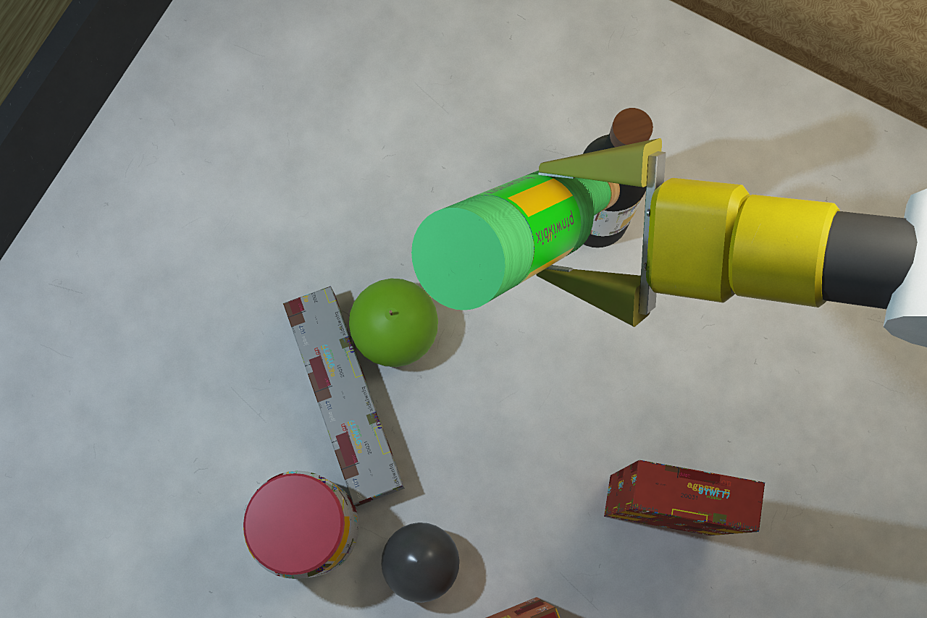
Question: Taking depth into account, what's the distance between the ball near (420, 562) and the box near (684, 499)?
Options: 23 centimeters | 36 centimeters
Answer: 23 centimeters

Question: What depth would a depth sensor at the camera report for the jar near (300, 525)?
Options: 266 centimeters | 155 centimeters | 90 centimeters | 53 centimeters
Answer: 90 centimeters

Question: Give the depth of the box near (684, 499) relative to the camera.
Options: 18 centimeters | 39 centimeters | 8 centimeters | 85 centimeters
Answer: 85 centimeters

